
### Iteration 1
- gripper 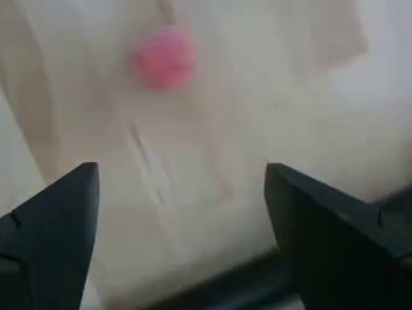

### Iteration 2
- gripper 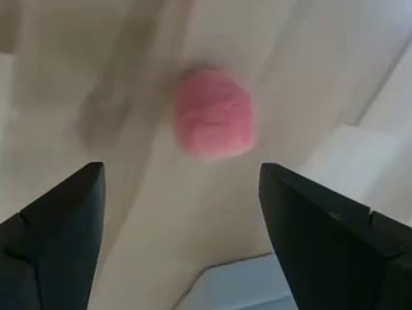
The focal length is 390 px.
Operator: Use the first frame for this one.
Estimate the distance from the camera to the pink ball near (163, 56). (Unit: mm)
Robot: roughly 180 millimeters
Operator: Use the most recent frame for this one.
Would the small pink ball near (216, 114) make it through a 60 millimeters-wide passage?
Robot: yes
